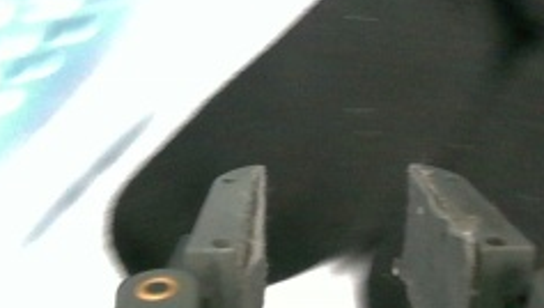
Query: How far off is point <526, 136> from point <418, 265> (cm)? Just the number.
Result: 9.0
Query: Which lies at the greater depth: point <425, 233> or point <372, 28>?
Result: point <372, 28>
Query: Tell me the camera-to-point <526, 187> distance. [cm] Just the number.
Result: 15.3
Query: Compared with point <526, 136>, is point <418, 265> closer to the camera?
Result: Yep.
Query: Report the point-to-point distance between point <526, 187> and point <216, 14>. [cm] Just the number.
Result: 11.7
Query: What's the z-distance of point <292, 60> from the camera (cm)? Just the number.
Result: 16.6
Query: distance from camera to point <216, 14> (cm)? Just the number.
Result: 17.4
